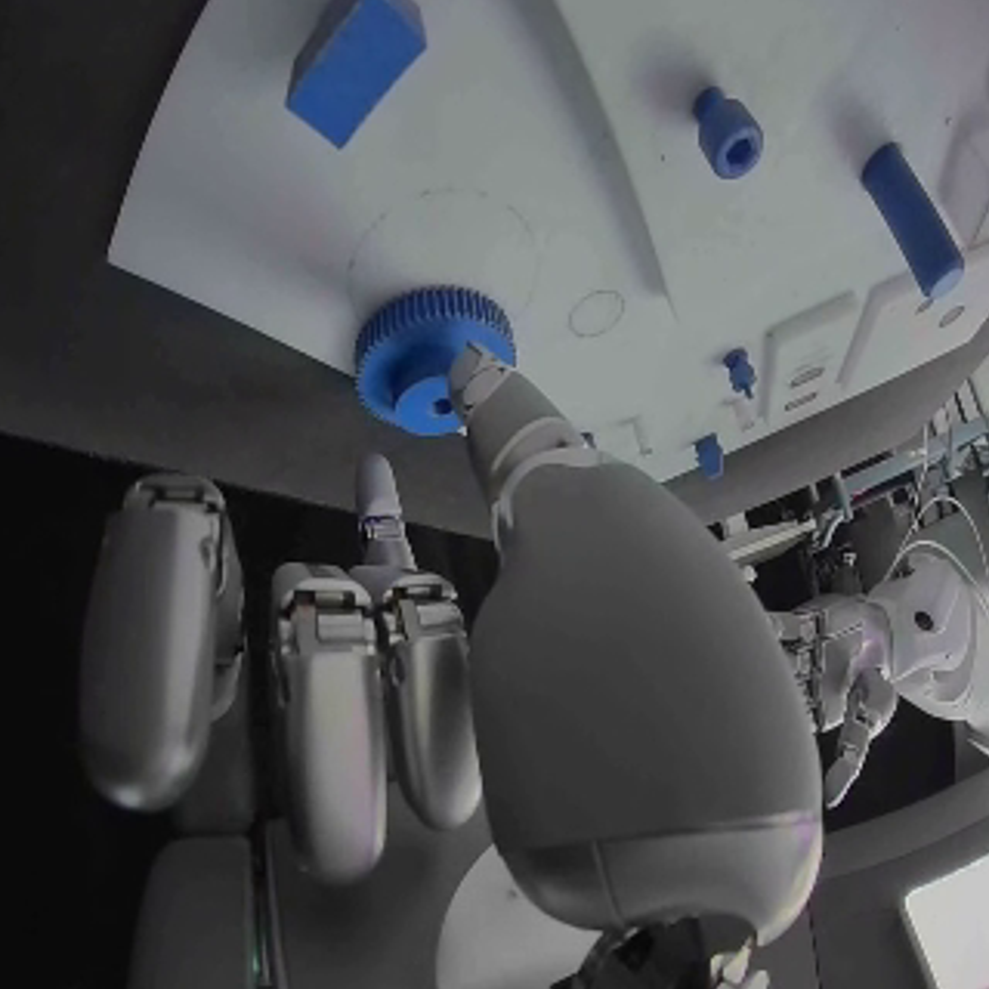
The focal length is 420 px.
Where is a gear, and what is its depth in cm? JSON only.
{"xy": [431, 353], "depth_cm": 12.9}
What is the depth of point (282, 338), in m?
0.13
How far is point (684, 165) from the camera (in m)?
0.08
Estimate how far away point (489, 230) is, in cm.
10.9
